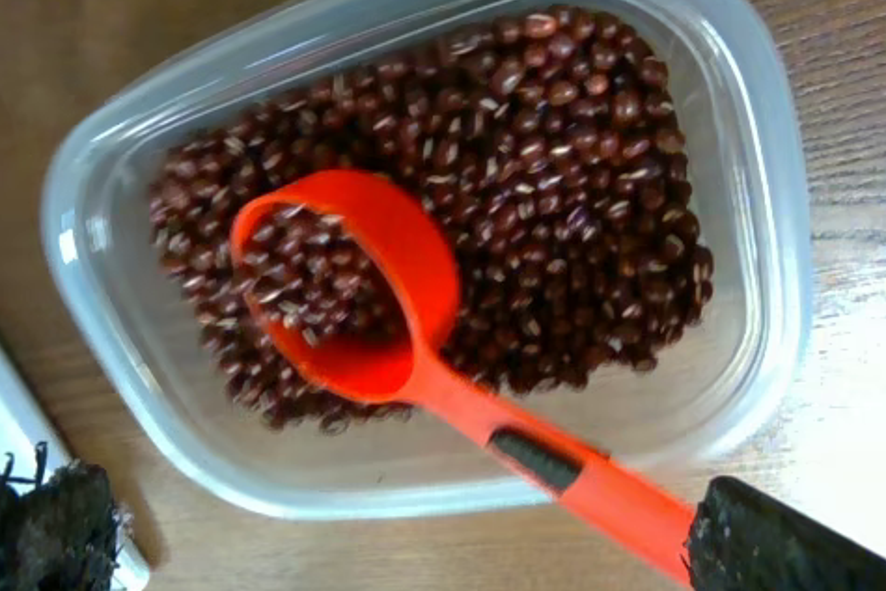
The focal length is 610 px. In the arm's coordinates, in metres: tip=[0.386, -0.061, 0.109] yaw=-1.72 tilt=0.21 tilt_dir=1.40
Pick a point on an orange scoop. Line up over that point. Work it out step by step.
Orange scoop: pixel (377, 373)
Where the gripper would land: (465, 326)
Offset right in the image: about -0.023 m
Offset up in the image: about -0.017 m
Image right, in the arm's axes = (cos(yaw), sin(yaw)) = (cos(-1.72), sin(-1.72)) = (-0.149, -0.989)
Image up, in the arm's axes = (-sin(yaw), cos(yaw)) = (0.989, -0.149)
Move = offset right * image right + offset up * image up = -0.023 * (-0.149, -0.989) + (-0.017) * (0.989, -0.149) = (-0.013, 0.025) m
New position = tip + move = (0.386, -0.061) + (-0.013, 0.025) = (0.373, -0.036) m
Length of the move = sqrt((-0.013)^2 + 0.025^2) = 0.028 m
Lined up before moving (within 0.02 m)? 0.028 >= 0.02, so no
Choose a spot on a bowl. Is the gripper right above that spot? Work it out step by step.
Bowl: pixel (676, 414)
Where the gripper would land: (465, 326)
Offset right in the image: about 0.049 m
Offset up in the image: about -0.012 m
Image right, in the arm's axes = (cos(yaw), sin(yaw)) = (cos(-1.72), sin(-1.72)) = (-0.149, -0.989)
Image up, in the arm's axes = (-sin(yaw), cos(yaw)) = (0.989, -0.149)
Move = offset right * image right + offset up * image up = 0.049 * (-0.149, -0.989) + (-0.012) * (0.989, -0.149) = (-0.019, -0.047) m
New position = tip + move = (0.386, -0.061) + (-0.019, -0.047) = (0.367, -0.108) m
Length of the move = sqrt((-0.019)^2 + (-0.047)^2) = 0.051 m
Lined up (within 0.02 m)? 0.051 >= 0.02, so no
